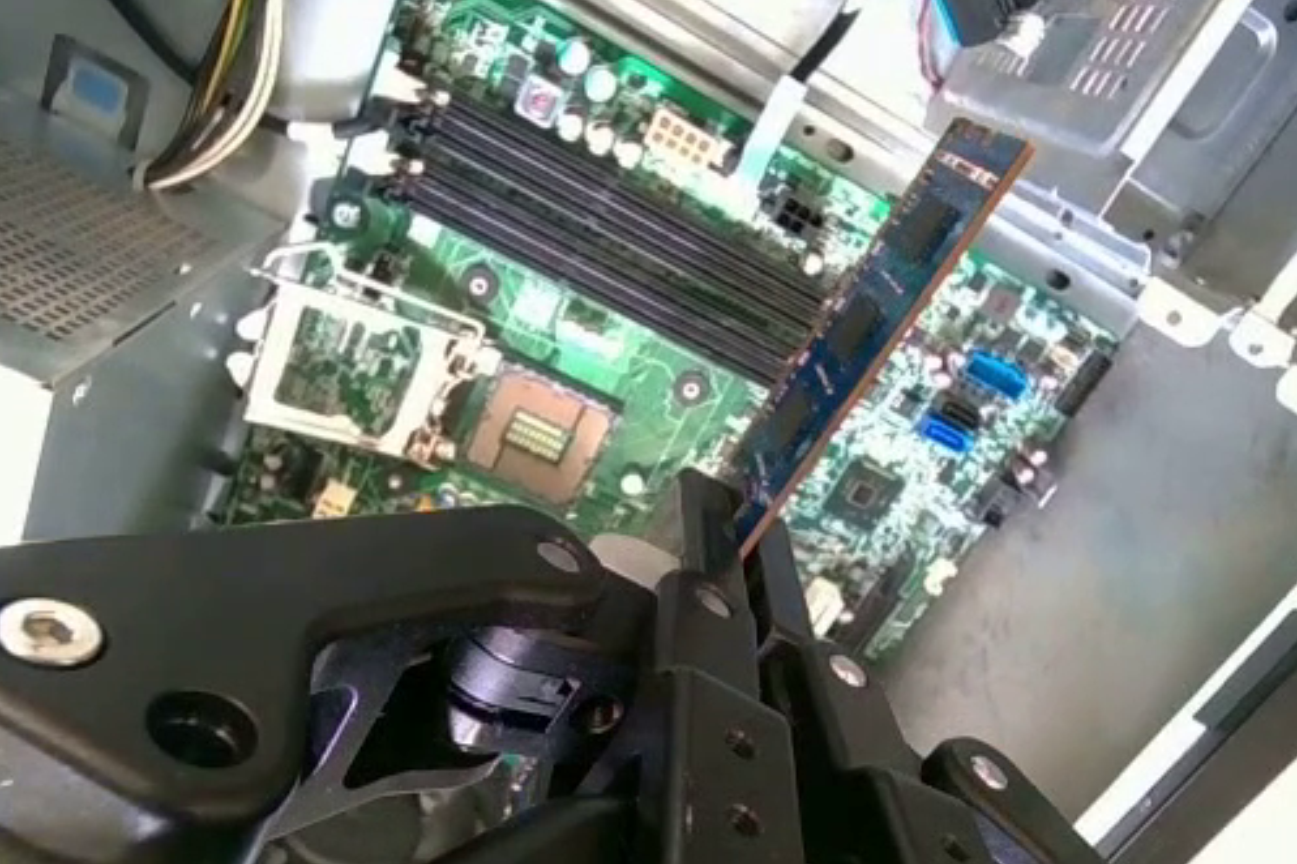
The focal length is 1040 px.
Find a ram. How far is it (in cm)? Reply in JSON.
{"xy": [875, 317], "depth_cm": 14.2}
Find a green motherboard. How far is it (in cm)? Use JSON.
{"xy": [604, 343], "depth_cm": 33.2}
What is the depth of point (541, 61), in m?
0.29
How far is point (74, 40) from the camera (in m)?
0.29
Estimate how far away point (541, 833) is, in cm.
8.0
